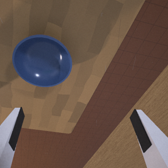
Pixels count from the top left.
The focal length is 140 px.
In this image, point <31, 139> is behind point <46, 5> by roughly 0.228 meters.
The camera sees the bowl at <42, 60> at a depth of 0.243 meters.
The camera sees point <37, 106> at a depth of 0.324 meters.
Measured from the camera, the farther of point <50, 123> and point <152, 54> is point <50, 123>.
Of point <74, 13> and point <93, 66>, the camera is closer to point <74, 13>.
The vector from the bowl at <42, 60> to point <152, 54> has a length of 0.206 meters.
